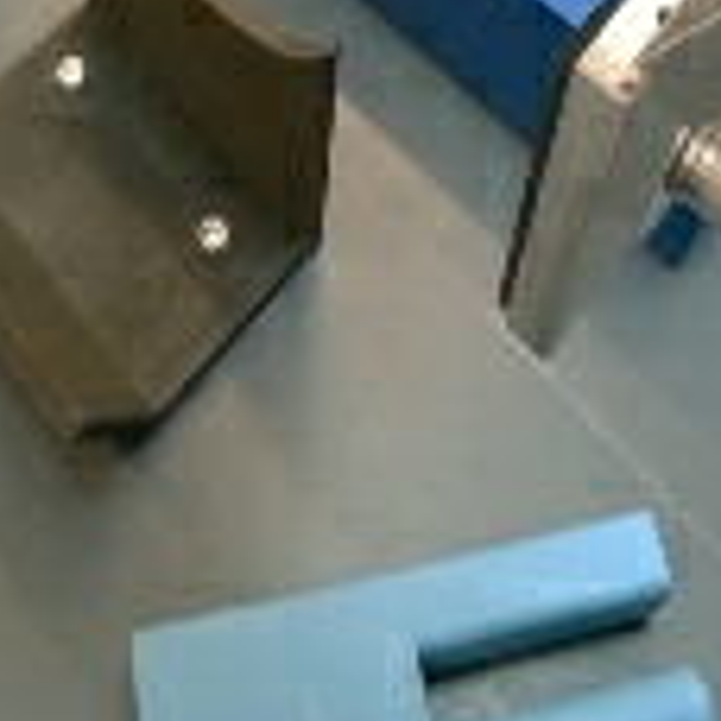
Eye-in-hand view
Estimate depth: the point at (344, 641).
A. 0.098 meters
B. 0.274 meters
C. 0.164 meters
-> B.
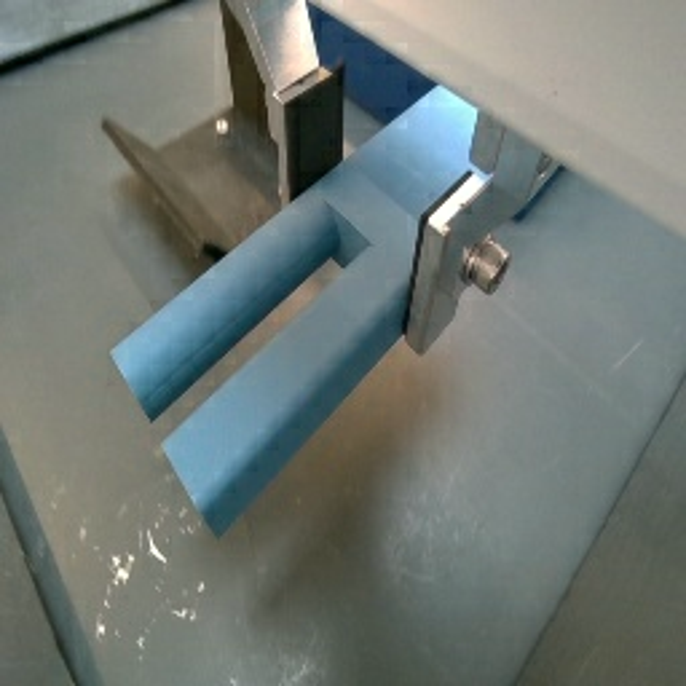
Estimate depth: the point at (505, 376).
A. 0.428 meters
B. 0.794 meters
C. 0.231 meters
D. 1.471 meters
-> C.
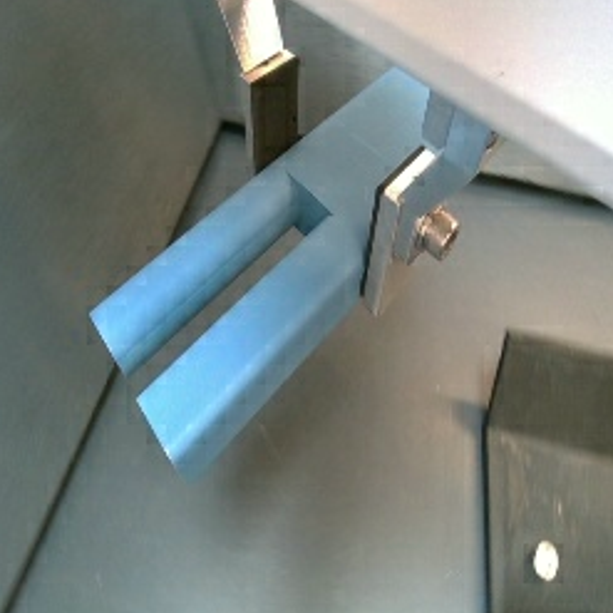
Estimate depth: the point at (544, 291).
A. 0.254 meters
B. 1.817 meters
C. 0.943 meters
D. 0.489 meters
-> A.
